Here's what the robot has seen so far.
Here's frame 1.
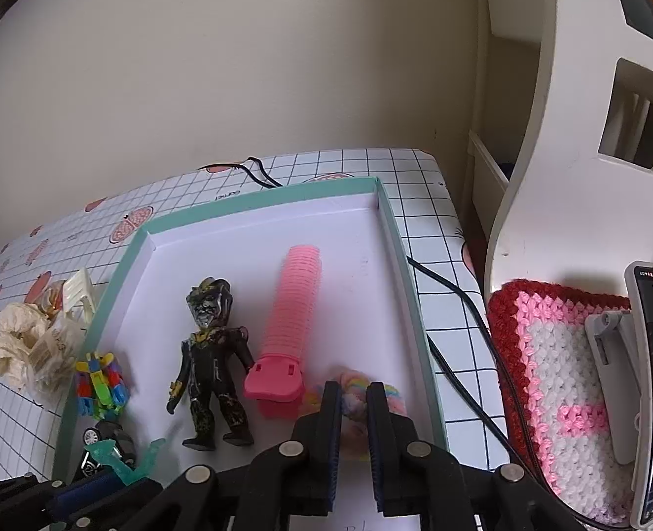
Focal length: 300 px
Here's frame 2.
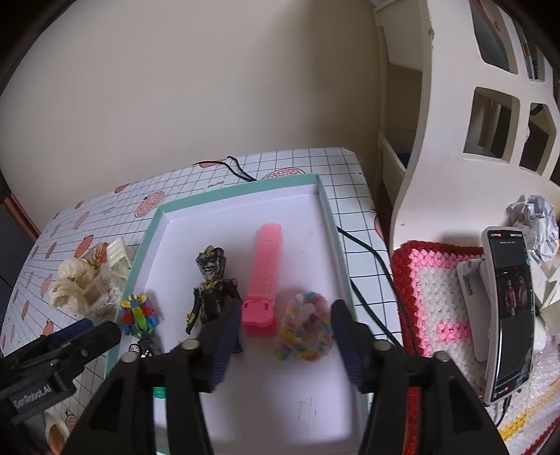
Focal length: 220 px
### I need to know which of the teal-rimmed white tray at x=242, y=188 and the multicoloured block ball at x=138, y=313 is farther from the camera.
the teal-rimmed white tray

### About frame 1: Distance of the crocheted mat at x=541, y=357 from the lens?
approximately 15.2 centimetres

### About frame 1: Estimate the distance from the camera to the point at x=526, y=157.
approximately 12.9 centimetres

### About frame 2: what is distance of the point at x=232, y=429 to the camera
approximately 12.0 centimetres

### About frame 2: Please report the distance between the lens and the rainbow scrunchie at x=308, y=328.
approximately 14.0 centimetres

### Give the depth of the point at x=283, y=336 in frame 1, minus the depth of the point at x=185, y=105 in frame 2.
-21.0 centimetres

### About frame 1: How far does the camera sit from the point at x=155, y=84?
approximately 36.8 centimetres

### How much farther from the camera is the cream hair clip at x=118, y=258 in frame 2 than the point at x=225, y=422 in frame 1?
6.7 centimetres

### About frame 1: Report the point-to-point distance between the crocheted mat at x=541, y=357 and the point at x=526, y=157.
approximately 12.4 centimetres

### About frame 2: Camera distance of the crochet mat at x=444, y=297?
approximately 16.9 centimetres

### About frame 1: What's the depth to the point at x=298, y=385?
approximately 12.6 centimetres

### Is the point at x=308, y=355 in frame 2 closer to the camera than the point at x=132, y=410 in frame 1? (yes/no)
yes

